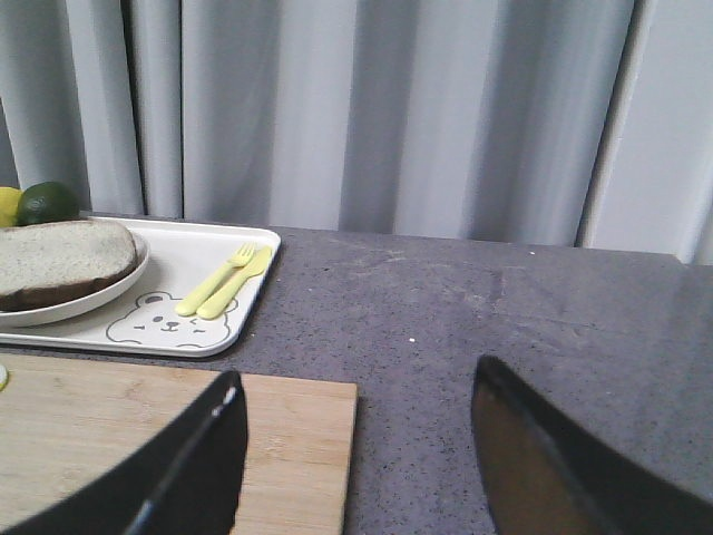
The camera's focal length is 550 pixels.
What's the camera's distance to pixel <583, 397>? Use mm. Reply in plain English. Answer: From where the picture was taken, pixel <583, 397> is about 469 millimeters away.
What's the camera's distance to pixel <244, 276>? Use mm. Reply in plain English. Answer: From where the picture was taken, pixel <244, 276> is about 612 millimeters away.
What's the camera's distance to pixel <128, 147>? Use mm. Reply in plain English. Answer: From where the picture was taken, pixel <128, 147> is about 742 millimeters away.
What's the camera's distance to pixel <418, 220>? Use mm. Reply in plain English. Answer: From where the picture was taken, pixel <418, 220> is about 769 millimeters away.
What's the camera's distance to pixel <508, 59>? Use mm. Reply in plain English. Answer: From where the picture was taken, pixel <508, 59> is about 666 millimeters away.
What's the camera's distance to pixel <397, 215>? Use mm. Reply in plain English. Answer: From where the picture was taken, pixel <397, 215> is about 771 millimeters away.
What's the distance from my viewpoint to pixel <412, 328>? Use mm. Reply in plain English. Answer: The camera's distance to pixel <412, 328> comes out to 553 millimeters.
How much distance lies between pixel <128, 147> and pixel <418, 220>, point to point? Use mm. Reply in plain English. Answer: The actual distance between pixel <128, 147> and pixel <418, 220> is close to 405 millimeters.
